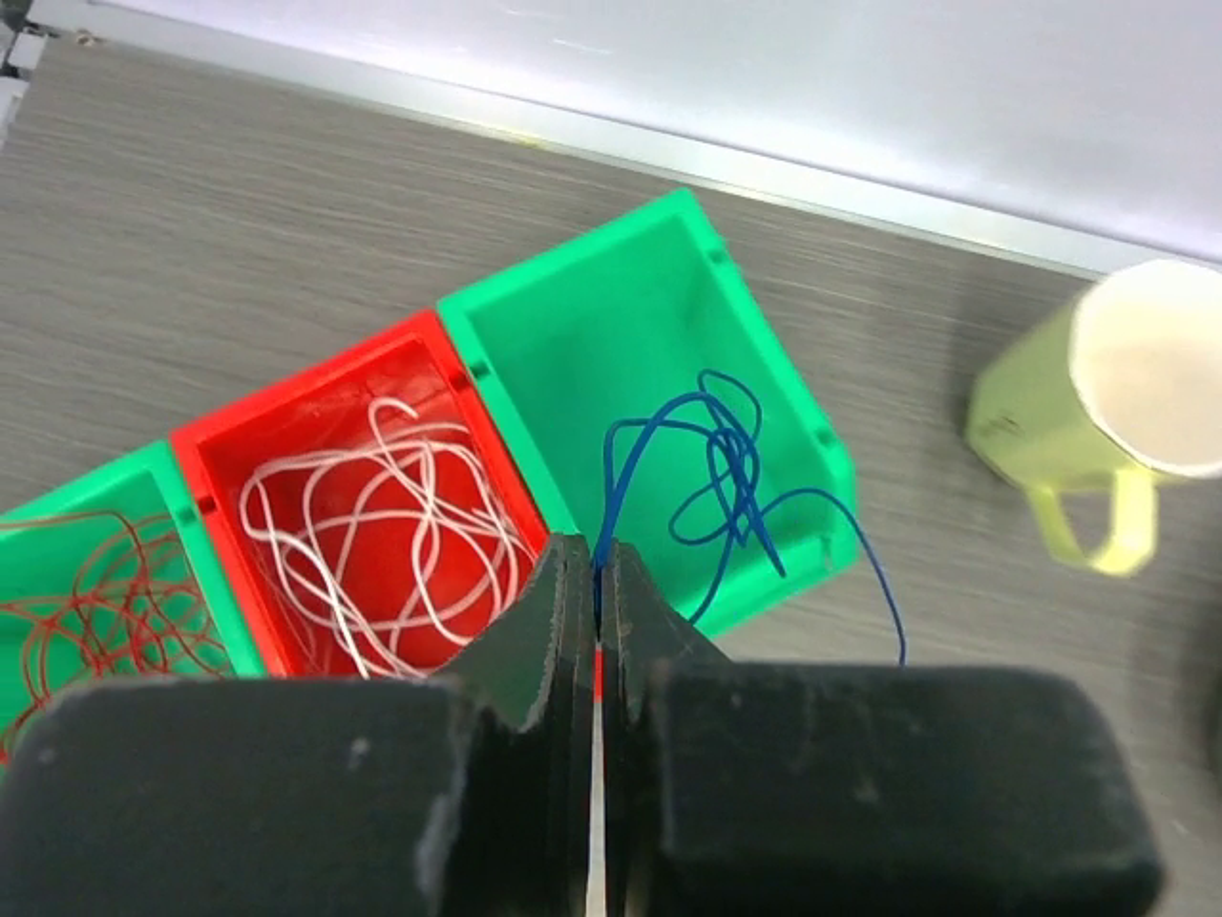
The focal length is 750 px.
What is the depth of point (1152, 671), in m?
0.37
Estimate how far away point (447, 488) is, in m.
0.37
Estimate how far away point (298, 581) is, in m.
0.34
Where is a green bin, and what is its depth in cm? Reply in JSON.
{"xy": [575, 342], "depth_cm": 38.6}
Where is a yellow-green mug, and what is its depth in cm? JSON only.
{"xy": [1100, 400], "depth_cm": 27.6}
